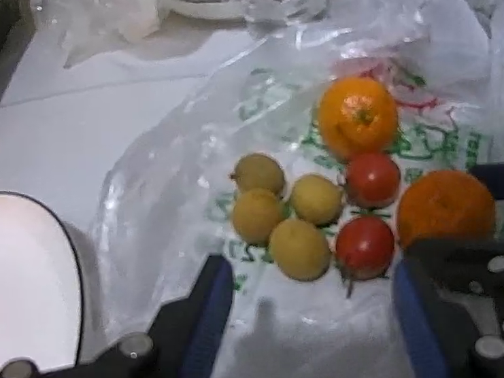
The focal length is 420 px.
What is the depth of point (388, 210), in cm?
20.9
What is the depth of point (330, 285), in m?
0.18
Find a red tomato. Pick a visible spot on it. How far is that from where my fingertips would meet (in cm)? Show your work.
Where the fingertips would meet: at (308, 272), depth ≈ 13.1 cm
Red tomato: at (371, 180), depth ≈ 19.9 cm
Forward = object depth − fingertip depth = 19.9 − 13.1 = 6.8 cm
Right of the fingertips ≈ 3.0 cm
Down from the fingertips ≈ -2.7 cm
Total distance = √(forward² + right² + down²) = √(6.8² + 3.0² + (-2.7)²) = 7.9 cm
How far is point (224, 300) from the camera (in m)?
0.11
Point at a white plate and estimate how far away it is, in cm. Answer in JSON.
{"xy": [8, 253], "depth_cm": 18.3}
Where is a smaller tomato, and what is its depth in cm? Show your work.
Location: (364, 241)
Opposite edges: (355, 218), (375, 276)
Size in the image = √((375 − 355)² + (276 − 218)²) = 61 px
Actual size ≈ 2.7 cm
Distance from the camera = focal length × actual size / size in the image = 420 × 2.7 / 61 = 18.6 cm
